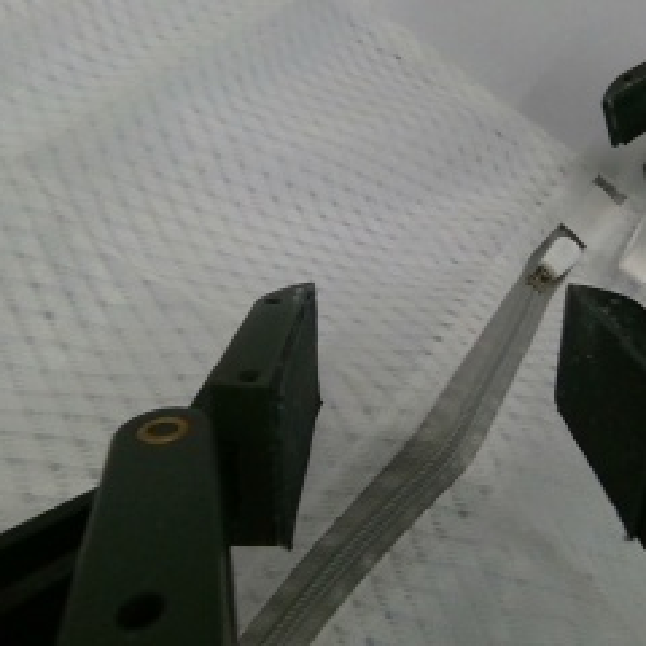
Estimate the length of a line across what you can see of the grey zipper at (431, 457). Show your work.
True size ≈ 1.6 cm
Edges: (410, 441), (457, 477)
Size in the image = √((457 − 410)² + (477 − 441)²) = 59 px
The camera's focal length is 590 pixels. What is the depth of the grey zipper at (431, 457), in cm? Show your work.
Distance = focal length × true size / size in the image = 590 × 1.6 / 59 = 16.0 cm
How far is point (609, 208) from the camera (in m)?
0.22
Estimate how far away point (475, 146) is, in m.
0.21
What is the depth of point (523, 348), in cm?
18.0
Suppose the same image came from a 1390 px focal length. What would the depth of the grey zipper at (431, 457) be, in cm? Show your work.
Distance = focal length × true size / size in the image = 1390 × 1.6 / 59 = 37.7 cm
